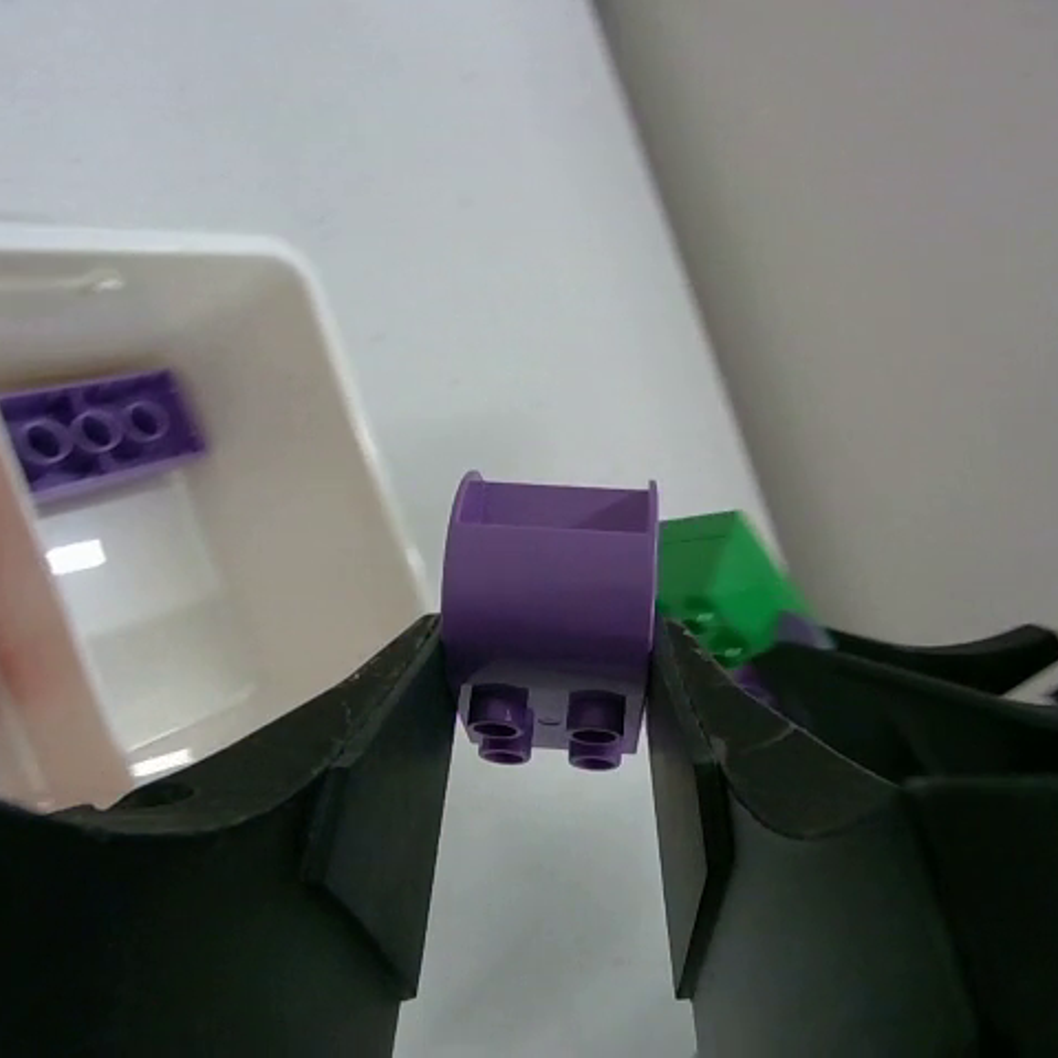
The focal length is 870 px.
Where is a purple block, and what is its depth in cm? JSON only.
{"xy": [552, 563], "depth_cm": 13.5}
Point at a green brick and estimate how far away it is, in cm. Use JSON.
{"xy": [721, 585], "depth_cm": 22.4}
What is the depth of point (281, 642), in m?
0.301
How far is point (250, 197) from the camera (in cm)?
36.3
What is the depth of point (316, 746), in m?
0.089
